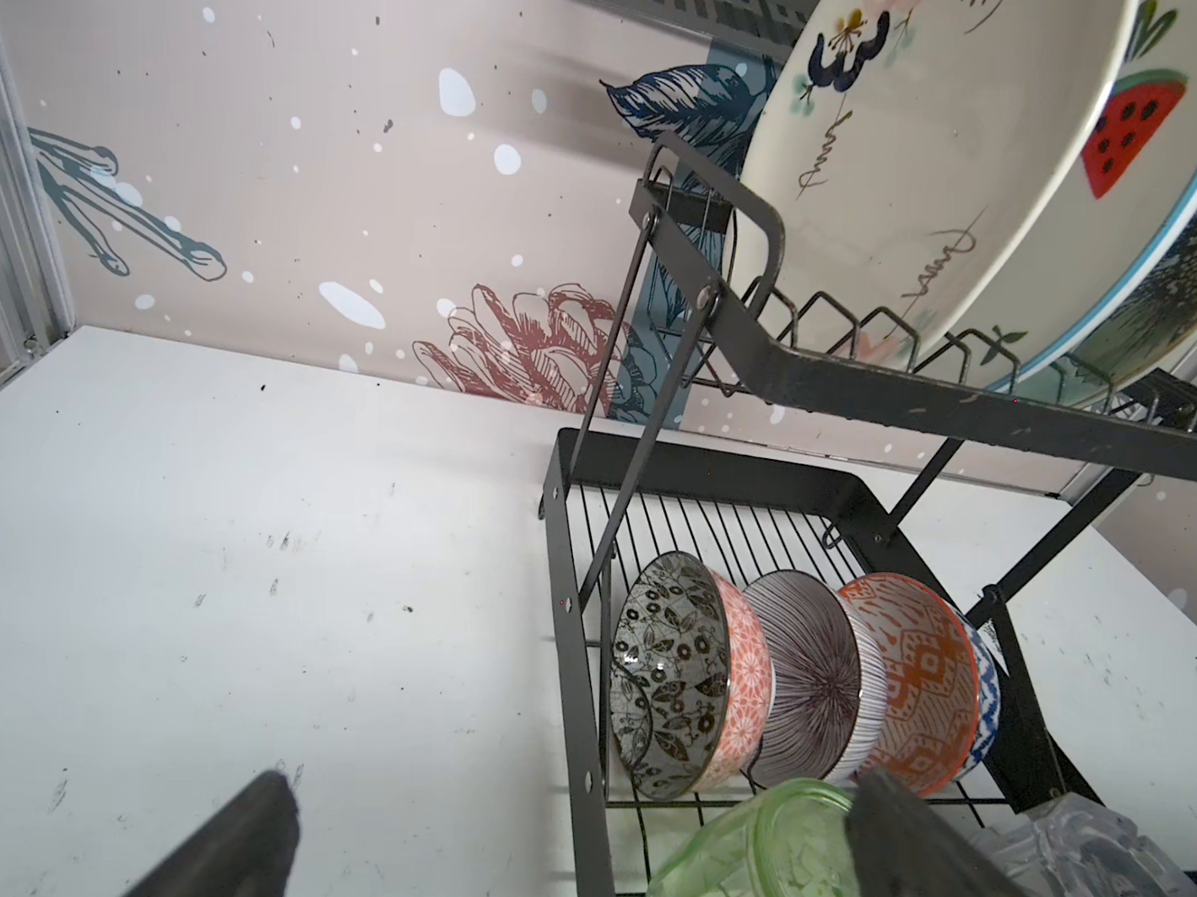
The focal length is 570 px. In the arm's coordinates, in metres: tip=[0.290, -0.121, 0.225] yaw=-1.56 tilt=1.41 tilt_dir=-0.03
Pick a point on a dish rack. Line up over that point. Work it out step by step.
Dish rack: pixel (1176, 433)
Spot straight below the gripper: below the picture
Offset right in the picture ≈ 0.229 m
Offset up in the picture ≈ 0.132 m
Picture right, in the arm's axes = (cos(yaw), sin(yaw)) = (cos(-1.56), sin(-1.56)) = (0.011, -1.000)
Picture up, in the arm's axes = (-sin(yaw), cos(yaw)) = (1.000, 0.011)
Move = offset right · picture right + offset up · picture up = 0.229 · (0.011, -1.000) + 0.132 · (1.000, 0.011) = (0.135, -0.228) m
Goal = tip + move = (0.290, -0.121) + (0.135, -0.228) = (0.425, -0.349) m
Distance to move = √(0.135² + (-0.228)²) = 0.265 m
Already lined up (within 0.02 m)? 0.265 ≥ 0.02, so no
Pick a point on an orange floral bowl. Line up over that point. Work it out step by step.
Orange floral bowl: pixel (918, 630)
Spot straight below the gripper: below the picture
Offset right in the picture ≈ 0.234 m
Offset up in the picture ≈ 0.160 m
Picture right, in the arm's axes = (cos(yaw), sin(yaw)) = (cos(-1.56), sin(-1.56)) = (0.011, -1.000)
Picture up, in the arm's axes = (-sin(yaw), cos(yaw)) = (1.000, 0.011)
Move = offset right · picture right + offset up · picture up = 0.234 · (0.011, -1.000) + 0.160 · (1.000, 0.011) = (0.163, -0.232) m
Goal = tip + move = (0.290, -0.121) + (0.163, -0.232) = (0.453, -0.353) m
Distance to move = √(0.163² + (-0.232)²) = 0.284 m
Already lined up (within 0.02 m)? 0.284 ≥ 0.02, so no
